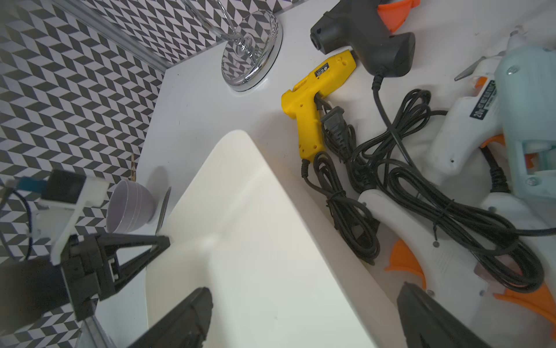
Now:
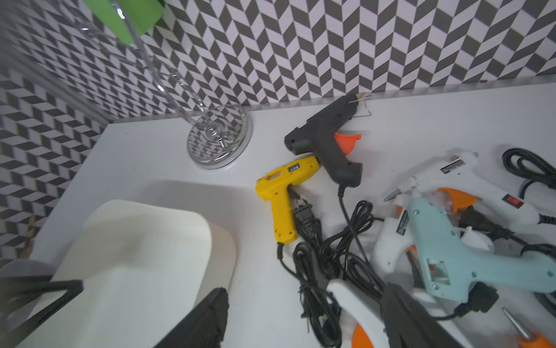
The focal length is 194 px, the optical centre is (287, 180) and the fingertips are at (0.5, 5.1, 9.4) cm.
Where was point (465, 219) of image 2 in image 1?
out of view
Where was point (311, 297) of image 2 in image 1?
[339, 210]
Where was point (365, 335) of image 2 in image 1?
[408, 249]
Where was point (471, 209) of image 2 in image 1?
out of view
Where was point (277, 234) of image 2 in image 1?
[301, 150]
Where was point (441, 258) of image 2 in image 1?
[552, 140]
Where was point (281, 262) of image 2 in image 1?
[306, 179]
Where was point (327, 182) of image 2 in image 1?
[367, 81]
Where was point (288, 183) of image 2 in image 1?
[315, 91]
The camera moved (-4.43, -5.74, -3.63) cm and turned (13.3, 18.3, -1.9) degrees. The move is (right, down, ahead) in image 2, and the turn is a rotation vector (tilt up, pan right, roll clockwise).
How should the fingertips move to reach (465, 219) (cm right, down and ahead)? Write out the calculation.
Same point in image 1: out of view, so can't triangulate
Depth by eye ≈ 23.0 cm
Right of the camera ≈ 21.1 cm
Down from the camera ≈ 4.4 cm
Offset = (right, down, depth) - fingertips = (21.1, 4.4, 23.0) - (0.5, 5.1, 9.4) = (20.6, -0.7, 13.6) cm
Would the fingertips close on that exact spot? no
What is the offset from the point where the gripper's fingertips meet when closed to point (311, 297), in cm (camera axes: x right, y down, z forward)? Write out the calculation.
Same point in image 1: (339, 210)
Lens distortion: small, but non-square pixels can throw off triangulation
Depth by eye ≈ 24.1 cm
Right of the camera ≈ 2.9 cm
Down from the camera ≈ 13.6 cm
Offset = (right, down, depth) - fingertips = (2.9, 13.6, 24.1) - (0.5, 5.1, 9.4) = (2.4, 8.5, 14.7) cm
Would the fingertips close on that exact spot? no
